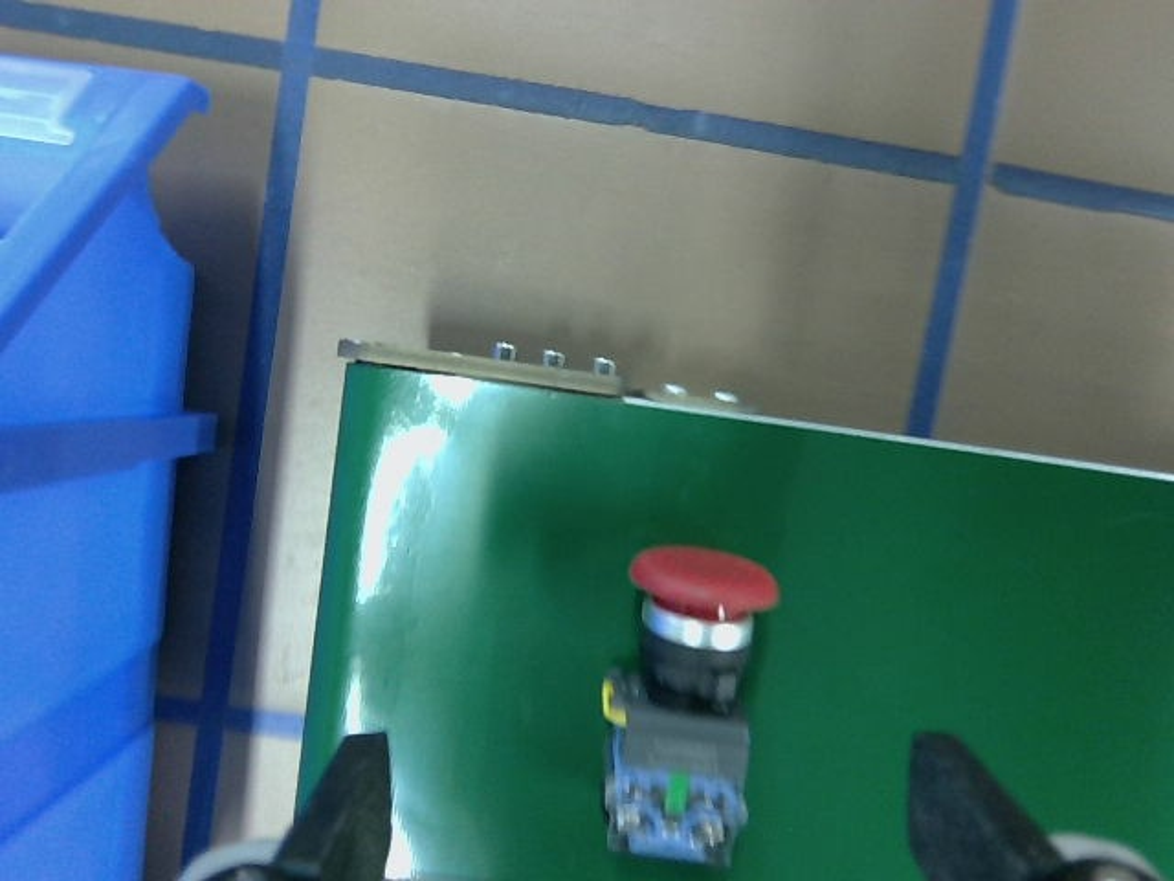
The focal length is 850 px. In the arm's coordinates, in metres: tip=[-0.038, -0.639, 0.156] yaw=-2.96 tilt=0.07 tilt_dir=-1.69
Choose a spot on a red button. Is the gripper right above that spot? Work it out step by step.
Red button: pixel (699, 582)
Where the gripper would land: (631, 630)
Error right in the image ≈ 0.018 m
Error up in the image ≈ 0.016 m
Image right, in the arm's axes = (cos(yaw), sin(yaw)) = (cos(-2.96), sin(-2.96)) = (-0.984, -0.181)
Image up, in the arm's axes = (-sin(yaw), cos(yaw)) = (0.181, -0.984)
Move = error right × image right + error up × image up = 0.018 × (-0.984, -0.181) + 0.016 × (0.181, -0.984) = (-0.015, -0.019) m
Target = tip + move = (-0.038, -0.639) + (-0.015, -0.019) = (-0.053, -0.658) m
Length of the move = √((-0.015)² + (-0.019)²) = 0.024 m
Lined up (within 0.02 m)? 0.024 ≥ 0.02, so no
